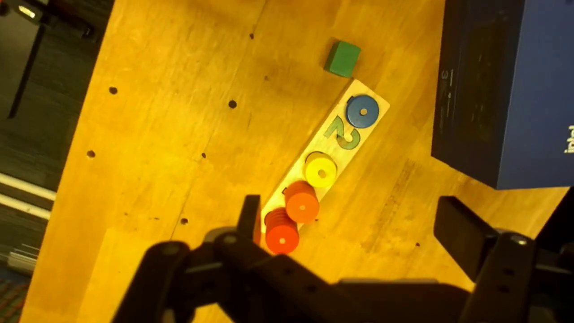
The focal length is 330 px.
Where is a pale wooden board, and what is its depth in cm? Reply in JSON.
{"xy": [321, 144], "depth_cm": 38.5}
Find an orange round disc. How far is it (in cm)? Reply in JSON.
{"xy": [302, 202], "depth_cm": 36.4}
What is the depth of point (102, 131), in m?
0.378
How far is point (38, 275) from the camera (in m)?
0.421
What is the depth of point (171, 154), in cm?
38.9
